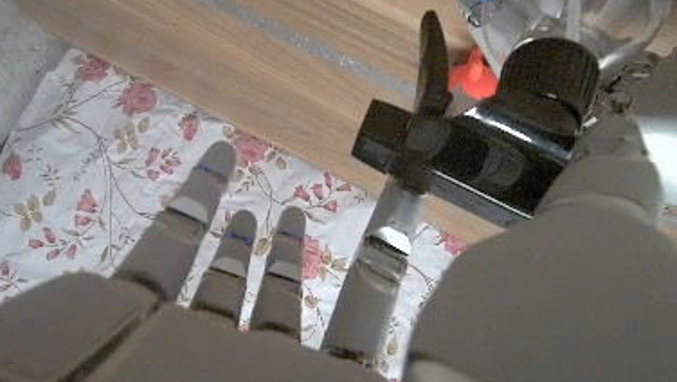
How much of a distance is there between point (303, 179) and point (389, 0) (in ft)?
1.176

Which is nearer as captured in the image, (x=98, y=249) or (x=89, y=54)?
(x=98, y=249)

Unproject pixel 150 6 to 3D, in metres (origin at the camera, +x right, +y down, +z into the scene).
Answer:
(-0.229, -0.203, 0.498)

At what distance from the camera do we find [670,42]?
29.3cm

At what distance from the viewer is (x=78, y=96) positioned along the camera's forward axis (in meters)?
0.664

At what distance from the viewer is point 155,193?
0.640m

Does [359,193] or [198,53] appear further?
[359,193]

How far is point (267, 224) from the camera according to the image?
2.114 ft

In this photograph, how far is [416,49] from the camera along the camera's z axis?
386mm

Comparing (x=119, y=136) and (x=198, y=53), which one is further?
(x=119, y=136)

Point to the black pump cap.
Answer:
(497, 130)

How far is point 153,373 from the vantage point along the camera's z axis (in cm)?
5.8

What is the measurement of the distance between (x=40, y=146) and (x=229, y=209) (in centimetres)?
31.5

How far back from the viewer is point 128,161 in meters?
0.647

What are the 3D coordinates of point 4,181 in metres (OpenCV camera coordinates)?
(-0.524, -0.013, 0.601)

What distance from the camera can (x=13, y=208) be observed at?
593 millimetres

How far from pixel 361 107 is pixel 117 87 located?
1.473 feet

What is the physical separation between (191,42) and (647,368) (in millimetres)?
562
